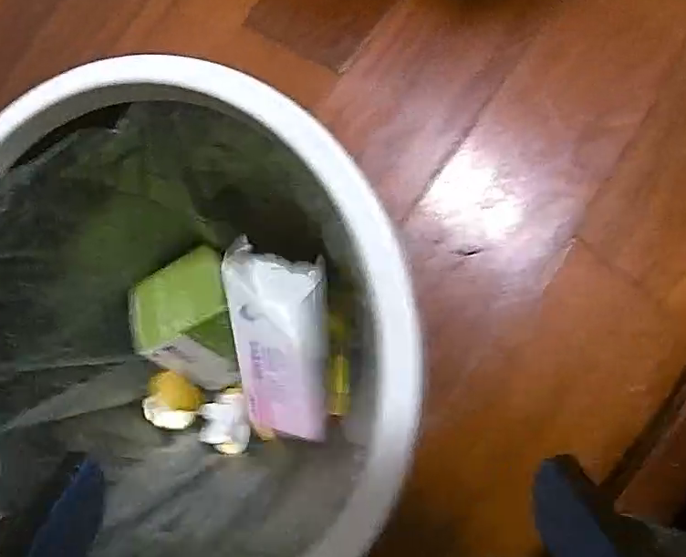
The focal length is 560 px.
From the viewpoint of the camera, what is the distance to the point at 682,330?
41.6cm

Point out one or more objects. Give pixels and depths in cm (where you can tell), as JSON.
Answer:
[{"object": "white wipes pack", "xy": [277, 341]}, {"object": "green box", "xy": [177, 300], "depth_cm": 36.1}]

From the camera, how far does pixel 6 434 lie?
0.847 feet

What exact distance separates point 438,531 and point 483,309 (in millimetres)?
191

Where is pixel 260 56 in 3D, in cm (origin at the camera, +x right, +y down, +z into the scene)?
(-7.7, -21.3, 50.4)

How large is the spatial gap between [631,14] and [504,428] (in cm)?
40.4

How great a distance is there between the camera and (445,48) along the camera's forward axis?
0.473 metres

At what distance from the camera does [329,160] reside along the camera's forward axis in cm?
18.7

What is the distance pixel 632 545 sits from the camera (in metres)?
0.077

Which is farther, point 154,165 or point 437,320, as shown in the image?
point 437,320

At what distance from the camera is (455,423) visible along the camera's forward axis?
44.2cm

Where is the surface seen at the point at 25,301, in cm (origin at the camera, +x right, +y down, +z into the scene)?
(-18.4, 1.2, 28.9)

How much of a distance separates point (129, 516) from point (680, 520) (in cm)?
38.3

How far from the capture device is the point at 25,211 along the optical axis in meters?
0.258

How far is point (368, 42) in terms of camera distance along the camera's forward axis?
48.6 cm

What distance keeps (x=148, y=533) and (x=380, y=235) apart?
0.695 ft

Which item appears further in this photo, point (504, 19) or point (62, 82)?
point (504, 19)
